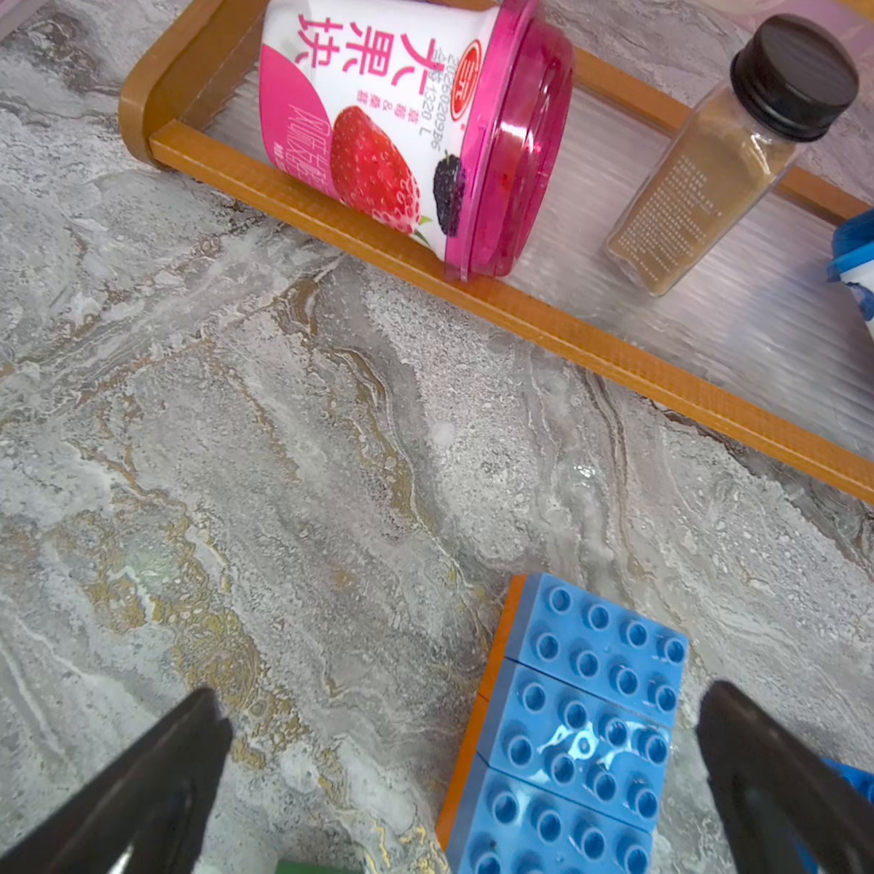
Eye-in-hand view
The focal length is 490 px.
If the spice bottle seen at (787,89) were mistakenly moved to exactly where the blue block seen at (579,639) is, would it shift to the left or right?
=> left
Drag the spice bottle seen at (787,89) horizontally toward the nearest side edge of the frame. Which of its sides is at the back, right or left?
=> left
